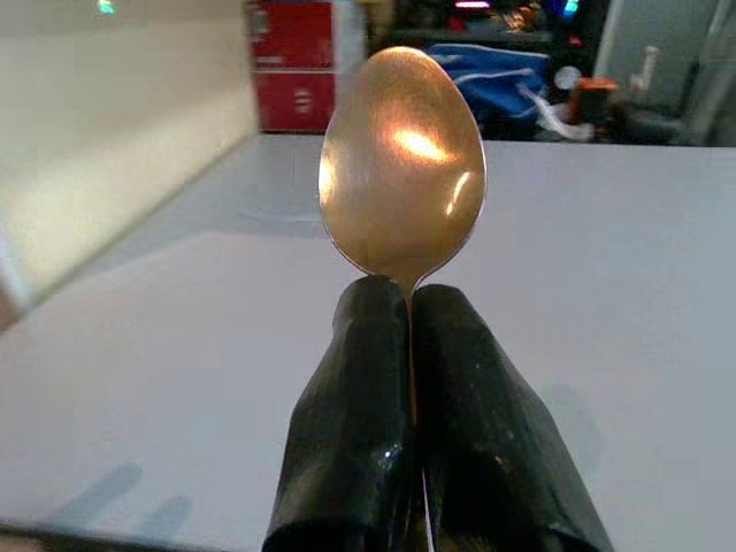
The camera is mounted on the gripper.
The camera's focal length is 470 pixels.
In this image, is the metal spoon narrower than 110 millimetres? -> Yes
